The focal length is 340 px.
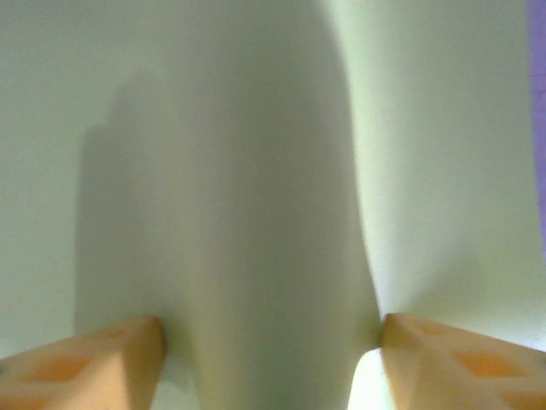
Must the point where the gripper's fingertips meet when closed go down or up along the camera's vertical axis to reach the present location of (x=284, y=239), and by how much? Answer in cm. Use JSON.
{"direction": "up", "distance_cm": 2.6}

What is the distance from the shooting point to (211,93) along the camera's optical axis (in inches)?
3.25

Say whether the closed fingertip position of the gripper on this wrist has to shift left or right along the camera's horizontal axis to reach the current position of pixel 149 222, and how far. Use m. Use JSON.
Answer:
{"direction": "left", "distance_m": 0.032}

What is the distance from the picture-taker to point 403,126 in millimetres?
84

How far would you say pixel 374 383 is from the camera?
96 millimetres

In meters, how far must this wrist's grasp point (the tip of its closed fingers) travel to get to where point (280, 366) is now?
0.010

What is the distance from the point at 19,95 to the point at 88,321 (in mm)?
62

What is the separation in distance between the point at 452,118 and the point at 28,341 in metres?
0.130

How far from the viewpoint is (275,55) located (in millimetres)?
81

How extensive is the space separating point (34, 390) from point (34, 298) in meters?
0.043

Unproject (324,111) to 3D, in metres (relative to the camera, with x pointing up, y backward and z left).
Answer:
(0.023, -0.083, -0.014)

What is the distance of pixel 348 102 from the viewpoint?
0.083 meters

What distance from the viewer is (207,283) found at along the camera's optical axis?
9.1 cm

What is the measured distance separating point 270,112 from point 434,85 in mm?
41

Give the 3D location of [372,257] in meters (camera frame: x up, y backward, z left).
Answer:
(-0.014, -0.090, -0.028)

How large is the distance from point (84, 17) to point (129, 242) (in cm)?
5.6

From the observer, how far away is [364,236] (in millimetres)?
89

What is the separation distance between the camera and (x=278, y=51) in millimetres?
81

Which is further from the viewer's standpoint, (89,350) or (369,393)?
(369,393)

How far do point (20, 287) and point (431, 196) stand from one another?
4.50 inches

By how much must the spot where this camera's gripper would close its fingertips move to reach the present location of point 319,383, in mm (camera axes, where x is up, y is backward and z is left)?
(-15, -2, -14)

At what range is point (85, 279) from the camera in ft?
0.300

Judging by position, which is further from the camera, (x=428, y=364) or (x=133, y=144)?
(x=133, y=144)

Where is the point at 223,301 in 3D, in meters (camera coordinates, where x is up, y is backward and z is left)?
(-0.026, -0.091, 0.012)
